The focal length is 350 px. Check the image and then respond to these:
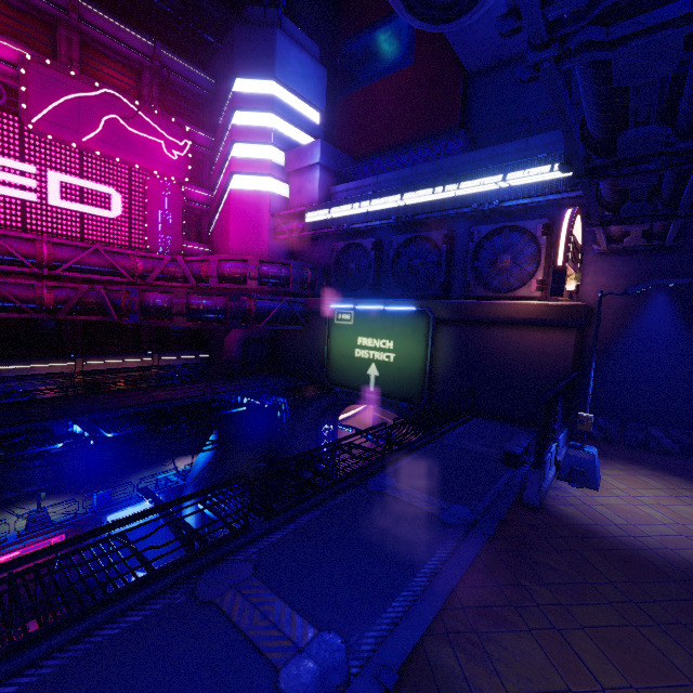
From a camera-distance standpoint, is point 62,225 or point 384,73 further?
point 384,73

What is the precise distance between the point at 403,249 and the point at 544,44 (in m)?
18.7

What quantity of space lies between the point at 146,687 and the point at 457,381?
55.4 ft

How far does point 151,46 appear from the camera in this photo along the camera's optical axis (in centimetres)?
2555

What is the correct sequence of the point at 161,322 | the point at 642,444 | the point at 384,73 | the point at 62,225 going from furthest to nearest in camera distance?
1. the point at 384,73
2. the point at 62,225
3. the point at 161,322
4. the point at 642,444

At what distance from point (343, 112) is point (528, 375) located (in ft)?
104

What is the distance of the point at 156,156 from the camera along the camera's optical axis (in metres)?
25.9

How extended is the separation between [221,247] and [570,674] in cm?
3145

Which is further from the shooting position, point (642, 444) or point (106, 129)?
point (106, 129)

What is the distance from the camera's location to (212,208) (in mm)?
30469

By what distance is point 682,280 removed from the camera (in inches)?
356

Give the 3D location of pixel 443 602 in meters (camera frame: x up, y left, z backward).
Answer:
(-4.26, -1.61, -5.76)

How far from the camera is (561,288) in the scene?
13703 mm

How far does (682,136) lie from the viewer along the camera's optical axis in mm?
7355

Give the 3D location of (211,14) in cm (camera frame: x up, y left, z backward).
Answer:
(3286, 1335, -3431)

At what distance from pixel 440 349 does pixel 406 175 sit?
1285 cm

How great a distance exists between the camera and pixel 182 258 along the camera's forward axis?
25219mm

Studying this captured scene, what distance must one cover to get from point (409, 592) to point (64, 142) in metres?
29.8

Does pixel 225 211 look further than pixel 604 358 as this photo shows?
Yes

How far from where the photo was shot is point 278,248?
3005cm

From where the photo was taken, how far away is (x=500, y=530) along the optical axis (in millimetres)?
7934

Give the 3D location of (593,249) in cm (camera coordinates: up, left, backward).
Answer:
(481, -1228, -1720)

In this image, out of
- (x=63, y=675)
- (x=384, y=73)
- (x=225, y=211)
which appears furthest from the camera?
(x=384, y=73)
